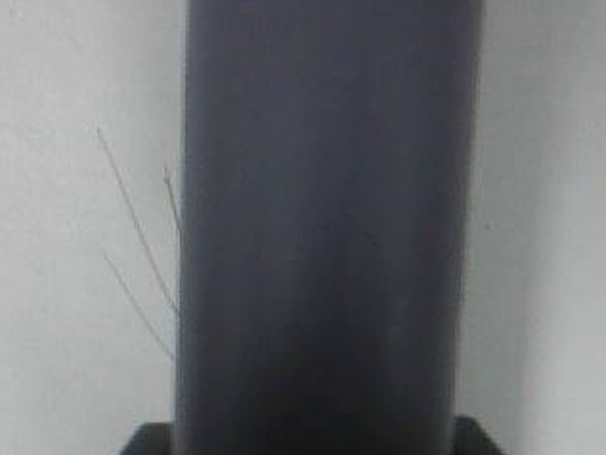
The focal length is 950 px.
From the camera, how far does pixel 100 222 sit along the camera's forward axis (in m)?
0.202

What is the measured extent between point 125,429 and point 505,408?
86 millimetres

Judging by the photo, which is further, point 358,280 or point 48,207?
point 48,207

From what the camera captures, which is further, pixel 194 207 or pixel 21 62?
pixel 21 62

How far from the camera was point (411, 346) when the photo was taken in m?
0.095

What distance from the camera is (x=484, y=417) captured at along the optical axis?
21.6 centimetres

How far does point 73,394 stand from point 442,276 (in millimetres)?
138

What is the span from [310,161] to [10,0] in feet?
0.390

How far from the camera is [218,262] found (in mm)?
94

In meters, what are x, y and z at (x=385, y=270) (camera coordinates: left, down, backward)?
(-0.008, 0.004, -0.093)

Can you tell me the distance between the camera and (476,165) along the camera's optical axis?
0.198m

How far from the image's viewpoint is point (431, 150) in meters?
0.095

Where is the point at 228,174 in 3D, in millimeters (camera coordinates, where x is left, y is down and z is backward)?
(7, -5, -94)

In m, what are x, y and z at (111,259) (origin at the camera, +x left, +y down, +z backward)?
(0.041, 0.007, -0.204)

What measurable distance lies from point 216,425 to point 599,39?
0.130 metres

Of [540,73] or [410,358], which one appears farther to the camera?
[540,73]

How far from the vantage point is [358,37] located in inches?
3.59

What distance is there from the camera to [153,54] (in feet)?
0.627

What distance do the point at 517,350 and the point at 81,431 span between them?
99mm

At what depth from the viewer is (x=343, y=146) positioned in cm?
9.2
